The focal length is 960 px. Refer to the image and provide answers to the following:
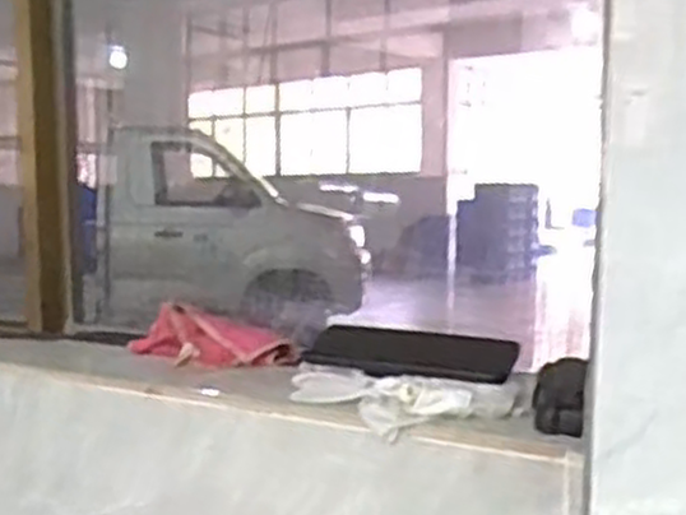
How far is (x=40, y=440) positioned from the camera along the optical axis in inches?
36.92

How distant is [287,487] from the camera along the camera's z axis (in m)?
0.783

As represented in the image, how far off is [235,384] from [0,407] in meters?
0.292

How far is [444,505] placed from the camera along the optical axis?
0.698 meters

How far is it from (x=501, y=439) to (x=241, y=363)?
11.55 inches

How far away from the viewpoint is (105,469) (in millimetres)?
901

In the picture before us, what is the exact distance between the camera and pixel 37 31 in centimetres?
105.5

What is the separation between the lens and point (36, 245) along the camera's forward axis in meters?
1.094

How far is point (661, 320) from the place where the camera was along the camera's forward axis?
520 mm

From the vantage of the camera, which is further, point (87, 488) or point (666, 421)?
point (87, 488)

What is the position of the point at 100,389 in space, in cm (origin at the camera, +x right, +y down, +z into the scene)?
(-23.0, 12.5, 87.9)

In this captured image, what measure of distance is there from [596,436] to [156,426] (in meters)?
0.434

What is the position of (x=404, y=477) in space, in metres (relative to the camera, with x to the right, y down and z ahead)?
(0.045, 0.164, 0.711)

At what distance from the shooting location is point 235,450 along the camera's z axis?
801mm

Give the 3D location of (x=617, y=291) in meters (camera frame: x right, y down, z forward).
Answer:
(0.142, 0.019, 0.526)

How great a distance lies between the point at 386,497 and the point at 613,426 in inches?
9.32

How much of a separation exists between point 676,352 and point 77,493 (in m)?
0.631

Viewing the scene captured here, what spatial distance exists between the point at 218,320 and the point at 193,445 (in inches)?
5.72

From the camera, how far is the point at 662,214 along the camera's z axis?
1.701ft

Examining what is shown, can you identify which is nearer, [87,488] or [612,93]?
[612,93]
